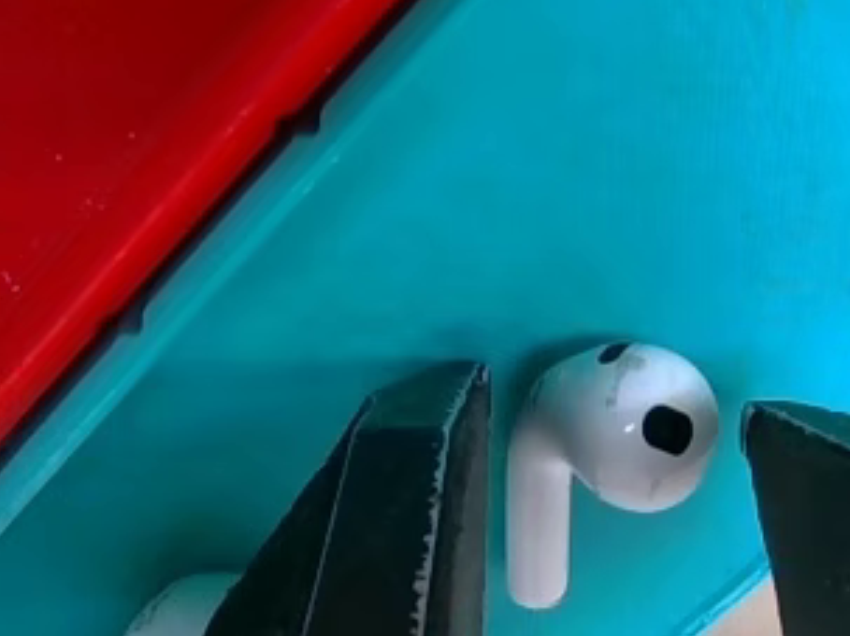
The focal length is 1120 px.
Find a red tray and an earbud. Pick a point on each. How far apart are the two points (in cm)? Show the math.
Red tray: pixel (4, 4), depth: about 8.3 cm
Earbud: pixel (621, 416), depth: about 9.5 cm
Offset in the image plane: about 5.7 cm
Depth offset = 9.5 - 8.3 = 1.2 cm
Straight-line distance = sqrt(offset in the image plane^2 + depth offset^2) = sqrt(5.7^2 + 1.2^2) = 5.8 cm
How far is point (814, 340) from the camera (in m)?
0.11
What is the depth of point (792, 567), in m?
0.09
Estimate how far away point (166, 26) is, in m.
0.09
